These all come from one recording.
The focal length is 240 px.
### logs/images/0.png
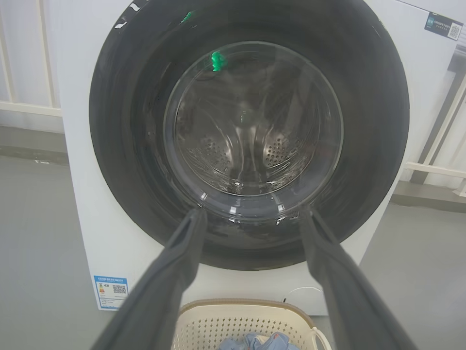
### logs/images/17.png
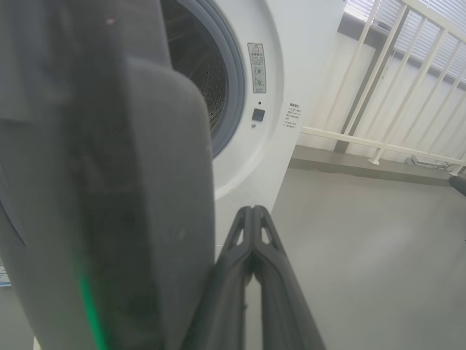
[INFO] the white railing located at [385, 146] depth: 167.6 cm
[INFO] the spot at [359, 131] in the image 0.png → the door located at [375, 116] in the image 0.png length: 3.2 cm
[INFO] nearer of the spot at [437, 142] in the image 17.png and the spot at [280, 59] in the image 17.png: the spot at [280, 59] in the image 17.png
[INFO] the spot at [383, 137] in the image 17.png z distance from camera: 166.6 cm
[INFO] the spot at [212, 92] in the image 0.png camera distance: 39.8 cm
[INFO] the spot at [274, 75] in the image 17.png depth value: 43.9 cm
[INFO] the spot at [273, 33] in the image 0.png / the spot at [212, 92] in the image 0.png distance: 12.7 cm
